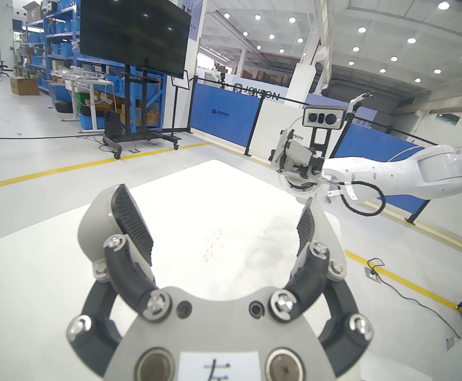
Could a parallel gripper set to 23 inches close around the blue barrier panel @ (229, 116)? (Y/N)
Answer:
N.
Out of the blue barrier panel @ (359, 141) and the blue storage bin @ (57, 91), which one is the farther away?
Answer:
The blue storage bin.
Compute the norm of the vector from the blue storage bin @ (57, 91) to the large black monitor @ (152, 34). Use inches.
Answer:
107.9 inches.
